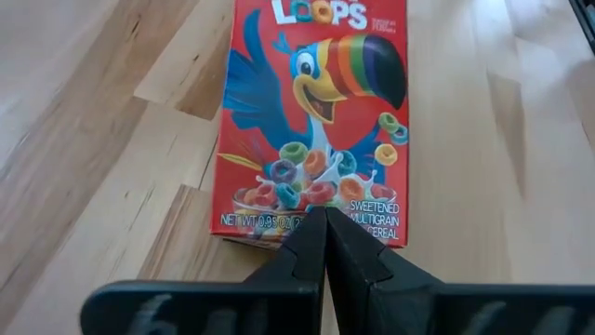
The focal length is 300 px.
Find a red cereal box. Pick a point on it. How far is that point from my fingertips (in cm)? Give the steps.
Where the fingertips would meet: at (327, 222), depth ~ 11.0 cm
Red cereal box: at (312, 149), depth ~ 11.8 cm
Forward = object depth - fingertip depth = 11.8 - 11.0 = 0.8 cm
Right of the fingertips ~ -0.5 cm
Down from the fingertips ~ -2.7 cm
Total distance = sqrt(forward**2 + right**2 + down**2) = sqrt(0.8**2 + (-0.5)**2 + (-2.7)**2) = 2.9 cm
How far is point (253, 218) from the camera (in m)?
0.110
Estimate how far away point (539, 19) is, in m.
0.286
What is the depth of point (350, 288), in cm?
7.1
